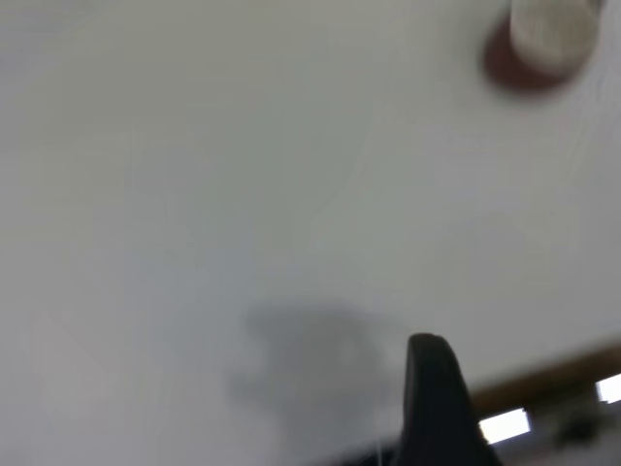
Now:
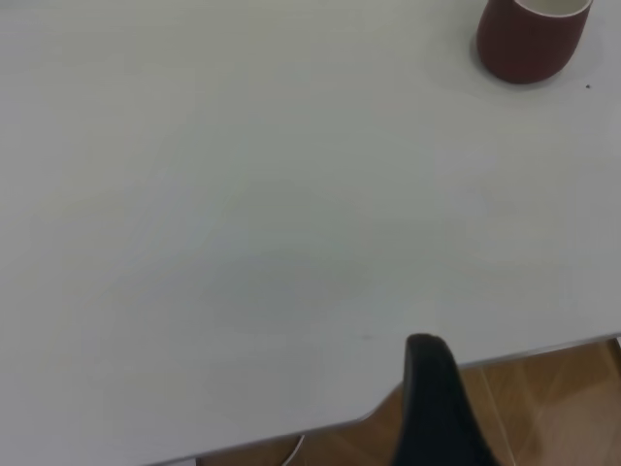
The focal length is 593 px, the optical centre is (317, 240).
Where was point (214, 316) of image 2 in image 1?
[278, 386]
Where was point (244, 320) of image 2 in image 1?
[303, 386]
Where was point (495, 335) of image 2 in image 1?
[517, 366]
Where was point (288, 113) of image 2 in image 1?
[303, 172]
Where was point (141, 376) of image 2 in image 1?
[230, 447]
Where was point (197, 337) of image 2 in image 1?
[268, 407]
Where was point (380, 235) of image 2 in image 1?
[407, 287]
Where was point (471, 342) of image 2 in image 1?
[497, 375]
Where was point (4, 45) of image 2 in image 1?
[11, 139]
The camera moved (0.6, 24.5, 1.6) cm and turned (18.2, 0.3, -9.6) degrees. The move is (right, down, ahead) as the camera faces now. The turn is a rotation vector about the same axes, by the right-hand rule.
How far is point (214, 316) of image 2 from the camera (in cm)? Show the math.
In image 1: (278, 386)
Lens distortion: small
Corrected for the turn = (278, 386) rotated by (-18.2, -0.3, 9.6) degrees = (224, 599)
Parallax in y = 599 − 316 = 283 px
Pixels from centre = 599 − 240 = 359 px
Depth = (focal length × move down − pixels from centre × move ahead) / parallax = (593 × 24.5 − 359 × 1.6) / 283 = (14528.5 − 574.4) / 283 = 13954.1 / 283 = 49.3 cm
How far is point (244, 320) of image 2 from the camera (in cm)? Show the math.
In image 1: (303, 386)
Lens distortion: small
Corrected for the turn = (303, 386) rotated by (-18.2, -0.3, 9.6) degrees = (253, 604)
Parallax in y = 604 − 320 = 284 px
Pixels from centre = 604 − 240 = 364 px
Depth = (focal length × move down − pixels from centre × move ahead) / parallax = (593 × 24.5 − 364 × 1.6) / 284 = (14528.5 − 582.4) / 284 = 13946.1 / 284 = 49.1 cm
